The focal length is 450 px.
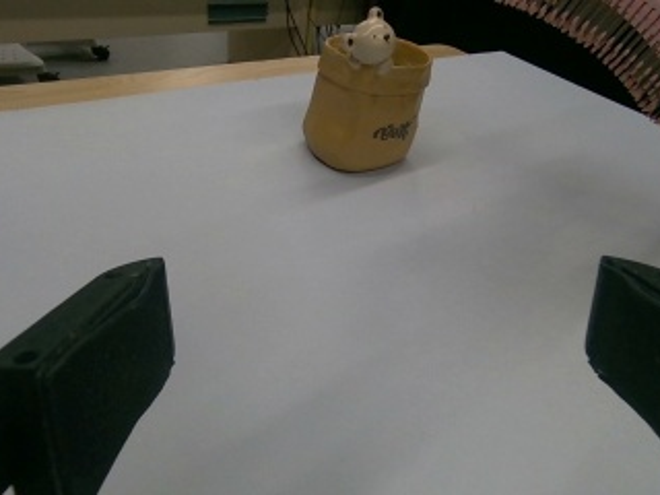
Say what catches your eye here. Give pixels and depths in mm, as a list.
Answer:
- small tan fabric pouch (364, 110): 295 mm

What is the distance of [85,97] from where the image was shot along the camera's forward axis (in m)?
0.389

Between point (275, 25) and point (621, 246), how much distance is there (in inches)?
59.34

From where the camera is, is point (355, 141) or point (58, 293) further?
point (355, 141)

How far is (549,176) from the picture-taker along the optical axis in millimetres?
369

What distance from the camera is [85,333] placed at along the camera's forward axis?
6.6 cm

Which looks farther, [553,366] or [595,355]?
[553,366]

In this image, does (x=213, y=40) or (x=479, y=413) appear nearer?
(x=479, y=413)

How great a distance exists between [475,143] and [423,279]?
0.647 feet

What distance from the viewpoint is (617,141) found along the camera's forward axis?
1.469 ft

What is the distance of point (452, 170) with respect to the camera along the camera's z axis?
0.354 m

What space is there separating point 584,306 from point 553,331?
3.4 centimetres

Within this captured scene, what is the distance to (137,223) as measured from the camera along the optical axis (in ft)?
0.835

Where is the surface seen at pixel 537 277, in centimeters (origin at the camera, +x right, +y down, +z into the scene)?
(12.5, 1.8, 26.8)

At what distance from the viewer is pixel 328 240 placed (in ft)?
0.875

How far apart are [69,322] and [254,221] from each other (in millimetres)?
206

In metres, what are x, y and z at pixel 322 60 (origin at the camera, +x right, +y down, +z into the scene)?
(-0.005, -0.124, 0.297)

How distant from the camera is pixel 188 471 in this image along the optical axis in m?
0.159
